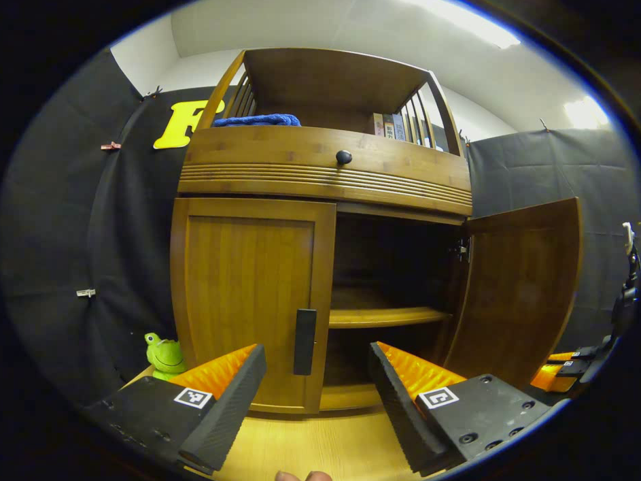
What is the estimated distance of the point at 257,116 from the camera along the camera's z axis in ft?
1.25

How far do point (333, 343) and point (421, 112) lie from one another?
38.57 inches

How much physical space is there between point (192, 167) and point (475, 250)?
520 millimetres

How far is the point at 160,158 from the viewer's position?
0.67 m

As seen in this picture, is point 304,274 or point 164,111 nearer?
point 304,274

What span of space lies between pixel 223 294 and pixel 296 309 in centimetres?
12.4

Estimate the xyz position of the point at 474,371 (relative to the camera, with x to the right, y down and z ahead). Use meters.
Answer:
(0.269, 0.253, 0.237)

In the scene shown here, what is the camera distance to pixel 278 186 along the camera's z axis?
33.1 cm

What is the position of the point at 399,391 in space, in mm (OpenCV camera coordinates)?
(39, 82, 76)

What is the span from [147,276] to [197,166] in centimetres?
66.1

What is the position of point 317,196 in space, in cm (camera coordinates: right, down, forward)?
(-0.5, -7.9, 33.7)

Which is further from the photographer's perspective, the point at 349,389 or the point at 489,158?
the point at 489,158

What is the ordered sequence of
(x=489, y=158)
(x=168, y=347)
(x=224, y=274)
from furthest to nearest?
(x=489, y=158) > (x=168, y=347) > (x=224, y=274)

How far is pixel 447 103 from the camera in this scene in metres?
0.38

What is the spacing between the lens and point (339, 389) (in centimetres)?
44.9

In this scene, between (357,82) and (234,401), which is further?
(357,82)

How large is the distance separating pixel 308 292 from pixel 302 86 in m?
0.79

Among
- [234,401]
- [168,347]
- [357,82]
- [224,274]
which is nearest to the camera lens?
[234,401]

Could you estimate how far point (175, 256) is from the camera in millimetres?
304

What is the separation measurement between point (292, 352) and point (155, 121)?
1.19m

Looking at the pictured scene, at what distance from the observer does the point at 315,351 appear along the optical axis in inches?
13.33

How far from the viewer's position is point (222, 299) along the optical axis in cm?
32.2

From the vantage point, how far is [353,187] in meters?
0.34
